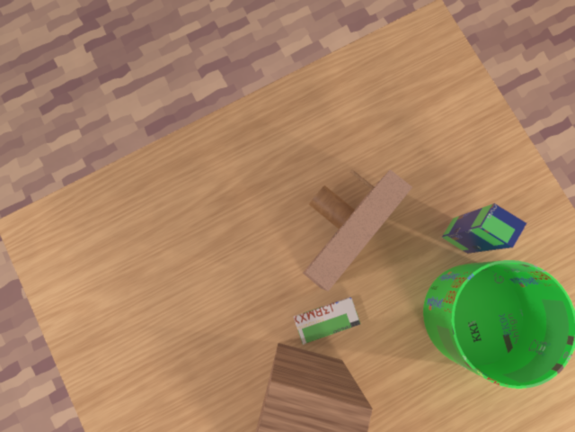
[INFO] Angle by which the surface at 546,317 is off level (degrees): 89 degrees
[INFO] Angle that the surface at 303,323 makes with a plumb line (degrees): 90 degrees
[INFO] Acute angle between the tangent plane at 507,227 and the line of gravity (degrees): 90 degrees
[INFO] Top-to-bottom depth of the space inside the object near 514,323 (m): 0.114 m
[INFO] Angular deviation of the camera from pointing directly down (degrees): 8 degrees
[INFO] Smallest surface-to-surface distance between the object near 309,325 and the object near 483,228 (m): 0.167 m
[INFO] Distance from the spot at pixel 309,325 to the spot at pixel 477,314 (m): 0.250 m
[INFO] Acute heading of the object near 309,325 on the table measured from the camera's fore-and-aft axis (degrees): 74 degrees
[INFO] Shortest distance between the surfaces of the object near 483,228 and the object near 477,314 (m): 0.014 m
